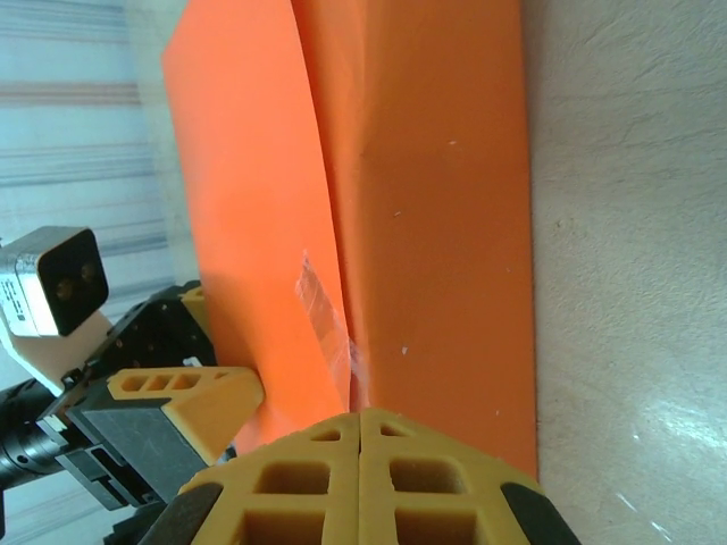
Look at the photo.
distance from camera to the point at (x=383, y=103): 10 cm
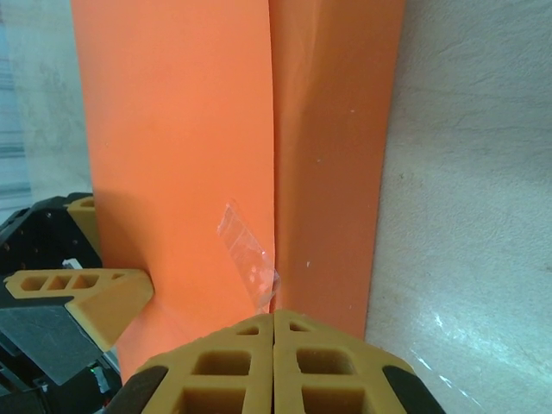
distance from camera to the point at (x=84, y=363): 17 cm
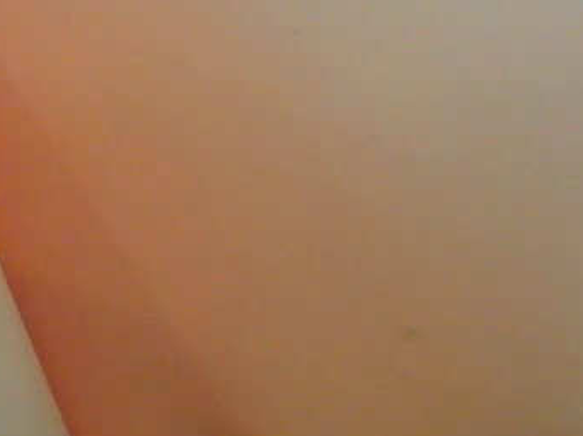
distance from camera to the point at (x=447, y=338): 9 cm
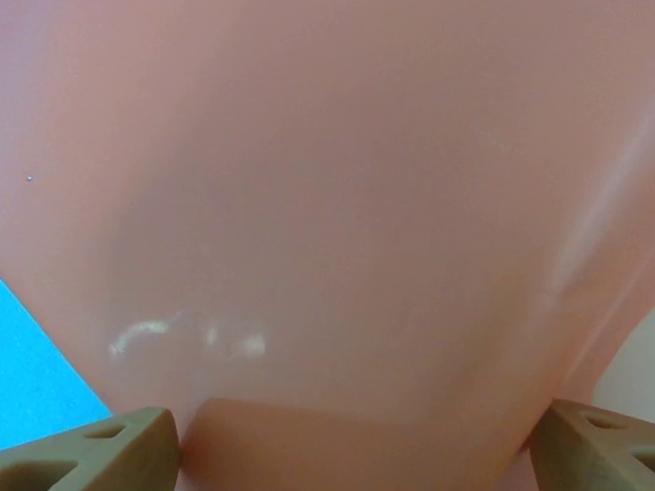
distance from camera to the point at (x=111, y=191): 13 cm
